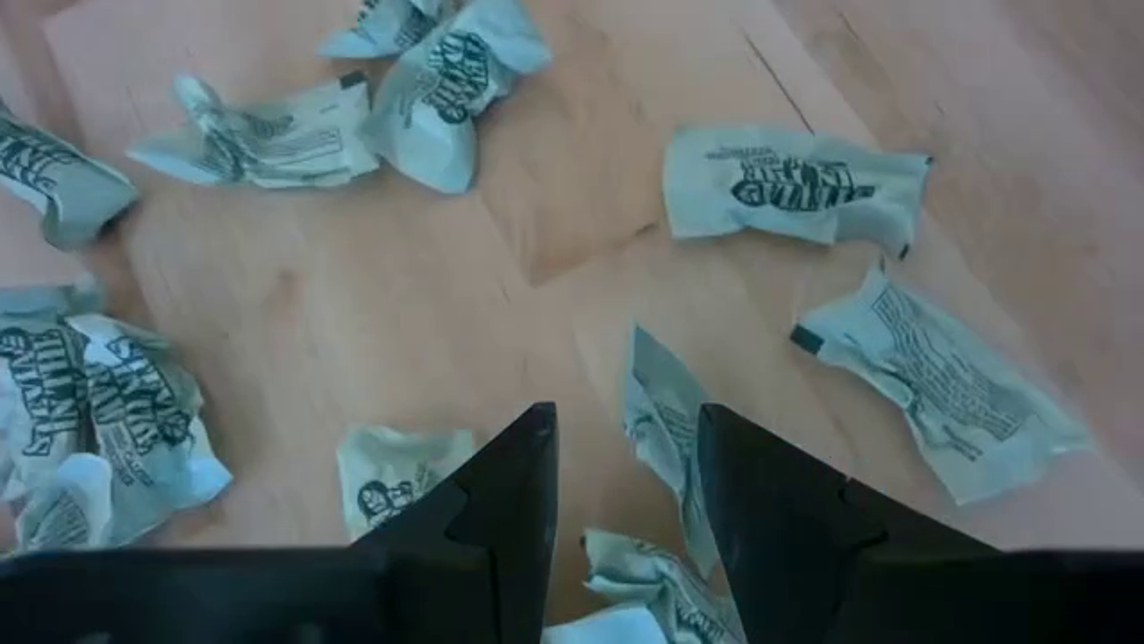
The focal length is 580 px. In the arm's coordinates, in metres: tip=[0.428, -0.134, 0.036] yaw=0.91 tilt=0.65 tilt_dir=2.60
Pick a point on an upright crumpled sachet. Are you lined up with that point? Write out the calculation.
Upright crumpled sachet: at (660, 421)
Where the gripper would land, going straight down: (631, 435)
Offset right in the picture ≈ 0.006 m
Offset up in the picture ≈ 0.002 m
Picture right, in the arm's axes = (cos(yaw), sin(yaw)) = (cos(0.91), sin(0.91)) = (0.614, 0.790)
Picture up, in the arm's axes = (-sin(yaw), cos(yaw)) = (-0.790, 0.614)
Move = offset right × picture right + offset up × picture up = 0.006 × (0.614, 0.790) + 0.002 × (-0.790, 0.614) = (0.002, 0.006) m
Goal = tip + move = (0.428, -0.134) + (0.002, 0.006) = (0.430, -0.128) m
Length of the move = √(0.002² + 0.006²) = 0.006 m
Lined up (within 0.02 m)? 0.006 < 0.02, so yes
